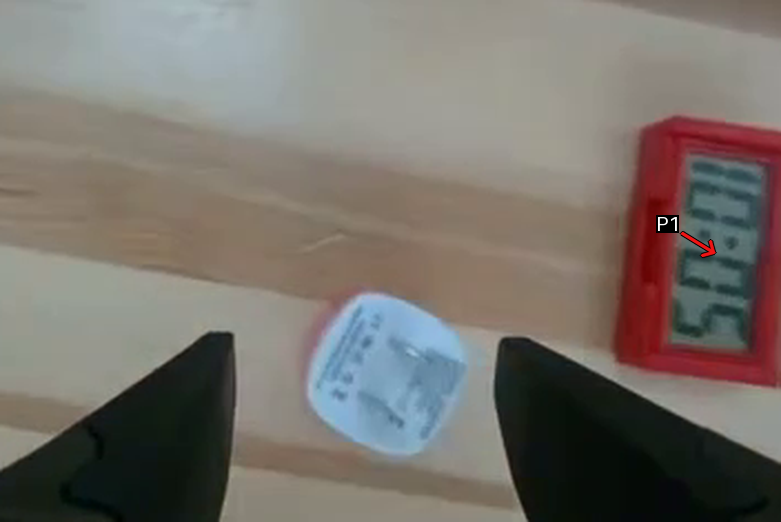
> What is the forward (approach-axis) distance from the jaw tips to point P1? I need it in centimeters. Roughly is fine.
7
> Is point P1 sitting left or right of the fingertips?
right
